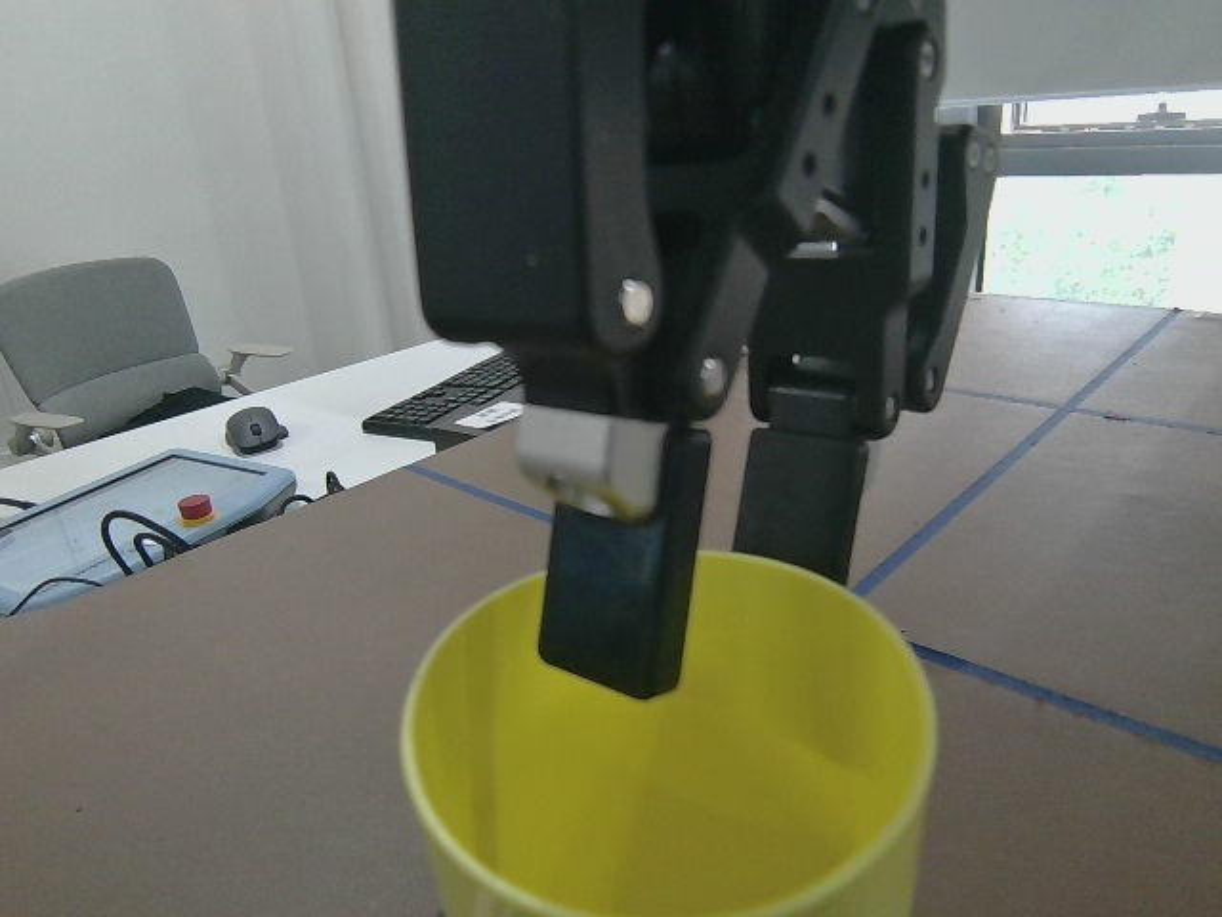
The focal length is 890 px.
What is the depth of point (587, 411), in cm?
11.5
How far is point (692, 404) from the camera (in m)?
0.118
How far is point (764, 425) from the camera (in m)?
0.193
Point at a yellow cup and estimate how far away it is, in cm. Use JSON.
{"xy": [757, 791], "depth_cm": 15.4}
